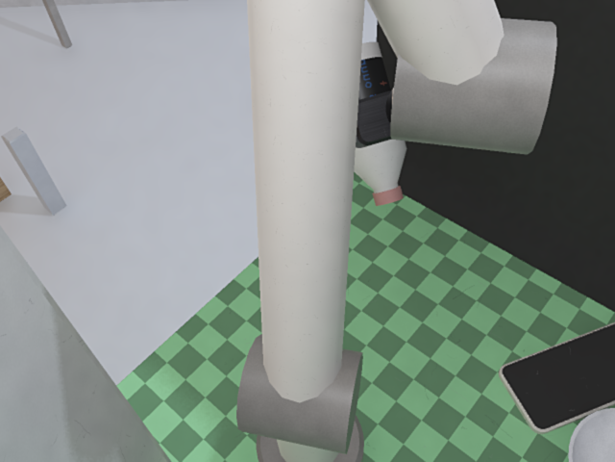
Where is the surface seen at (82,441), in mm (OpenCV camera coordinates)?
(-110, 103, 288)

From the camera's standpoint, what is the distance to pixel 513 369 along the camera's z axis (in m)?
0.555

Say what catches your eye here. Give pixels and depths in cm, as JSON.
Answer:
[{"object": "phone", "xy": [580, 376], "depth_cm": 54.7}]

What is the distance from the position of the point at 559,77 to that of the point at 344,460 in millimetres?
381

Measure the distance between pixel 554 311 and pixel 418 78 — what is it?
39.1 centimetres

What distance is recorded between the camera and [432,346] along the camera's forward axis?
583 mm

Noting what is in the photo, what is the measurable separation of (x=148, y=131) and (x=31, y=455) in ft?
6.806

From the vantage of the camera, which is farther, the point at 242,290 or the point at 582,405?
the point at 242,290

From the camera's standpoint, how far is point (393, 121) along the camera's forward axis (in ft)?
1.037

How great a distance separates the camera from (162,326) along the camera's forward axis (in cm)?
167.8

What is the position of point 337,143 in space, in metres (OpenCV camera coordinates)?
(0.015, -0.042, 0.286)

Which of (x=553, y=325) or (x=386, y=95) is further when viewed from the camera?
(x=553, y=325)

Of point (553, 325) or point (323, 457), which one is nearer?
point (323, 457)

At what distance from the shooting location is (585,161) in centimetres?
56.6

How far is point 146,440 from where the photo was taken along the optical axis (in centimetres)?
37.7

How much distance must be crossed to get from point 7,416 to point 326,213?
6.62 inches

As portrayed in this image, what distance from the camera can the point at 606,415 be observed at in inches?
20.13

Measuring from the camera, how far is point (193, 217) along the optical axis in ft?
6.331
